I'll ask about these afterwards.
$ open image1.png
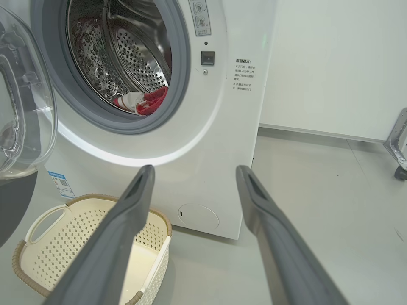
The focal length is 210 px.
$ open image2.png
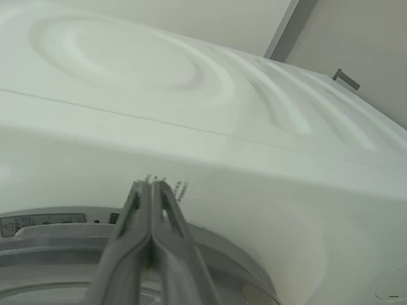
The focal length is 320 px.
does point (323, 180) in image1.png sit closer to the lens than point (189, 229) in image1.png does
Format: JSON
{"estimate": false}

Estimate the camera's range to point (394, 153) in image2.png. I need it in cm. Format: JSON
{"estimate_cm": 36.5}

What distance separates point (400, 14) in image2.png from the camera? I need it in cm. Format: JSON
{"estimate_cm": 61.9}

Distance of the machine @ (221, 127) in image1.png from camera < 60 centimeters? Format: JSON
{"estimate": true}

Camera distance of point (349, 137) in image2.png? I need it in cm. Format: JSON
{"estimate_cm": 36.2}

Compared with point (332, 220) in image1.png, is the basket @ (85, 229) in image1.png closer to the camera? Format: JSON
{"estimate": true}

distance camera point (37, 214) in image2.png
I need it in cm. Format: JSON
{"estimate_cm": 20.3}

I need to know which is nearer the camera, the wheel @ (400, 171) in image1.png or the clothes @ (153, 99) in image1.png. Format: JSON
{"estimate": "clothes"}

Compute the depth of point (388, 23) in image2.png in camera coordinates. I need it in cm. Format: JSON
{"estimate_cm": 63.7}

